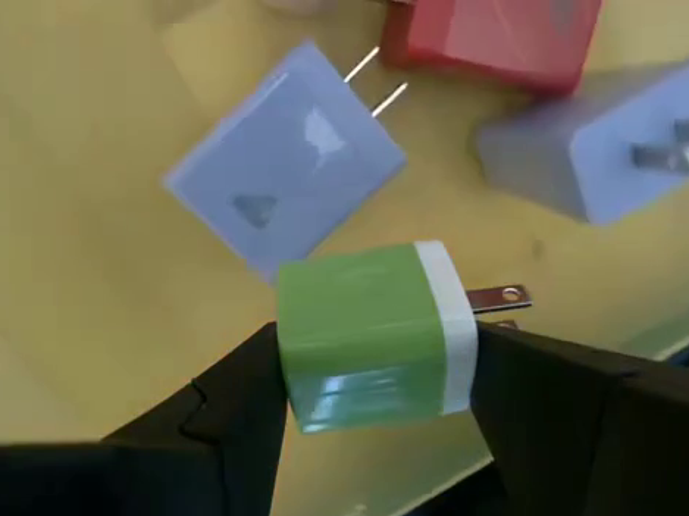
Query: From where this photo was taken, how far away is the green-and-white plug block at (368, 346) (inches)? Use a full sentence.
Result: In this image, the depth of the green-and-white plug block at (368, 346) is roughly 4 inches.
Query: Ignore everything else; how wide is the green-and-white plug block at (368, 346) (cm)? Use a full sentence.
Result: Side to side, the width of the green-and-white plug block at (368, 346) is about 4 centimeters.
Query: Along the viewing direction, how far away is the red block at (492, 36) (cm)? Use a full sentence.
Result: Looking through the camera, the red block at (492, 36) is about 13 centimeters away.
